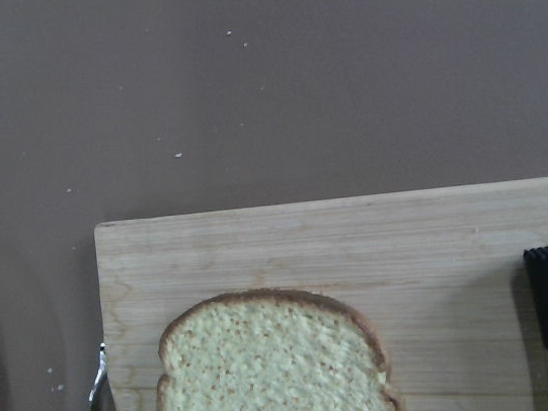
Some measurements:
Measure how far point (211,213) and point (119,276) are from each other. (in inches) Leave out the unit. 2.4
Work out how far point (119,276) is from the camera's viewpoint. (in inches) Leave out the unit. 9.6
From this vantage point, how far off is point (520,19)? (in inches) Leave out the unit. 8.1
i need the depth for point (211,213)
(in inches) Leave out the unit. 9.1
What distance separates point (306,16) from point (361,265)? (in inches) Leave out the unit. 5.0
the depth at point (155,125)? (in inches) Leave out the unit. 10.2
I want to know how far point (361,265) is from the camera. (in inches) Leave out the unit. 8.3
